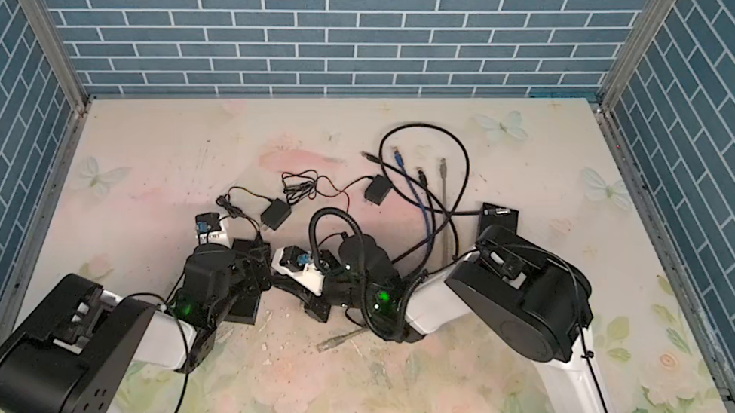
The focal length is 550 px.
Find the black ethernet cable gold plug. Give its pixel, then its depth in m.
(381, 162), 1.114 m
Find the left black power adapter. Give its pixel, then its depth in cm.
(278, 212), 103.0 cm
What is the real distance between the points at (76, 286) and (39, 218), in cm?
66.8
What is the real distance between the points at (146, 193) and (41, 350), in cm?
61.6
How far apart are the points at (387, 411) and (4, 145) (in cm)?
79.1
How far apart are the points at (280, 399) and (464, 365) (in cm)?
29.0
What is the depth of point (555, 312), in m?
0.552
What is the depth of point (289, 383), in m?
0.851
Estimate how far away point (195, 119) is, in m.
1.211
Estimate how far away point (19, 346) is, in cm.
47.7
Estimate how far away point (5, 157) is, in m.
0.992
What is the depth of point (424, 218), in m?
1.036
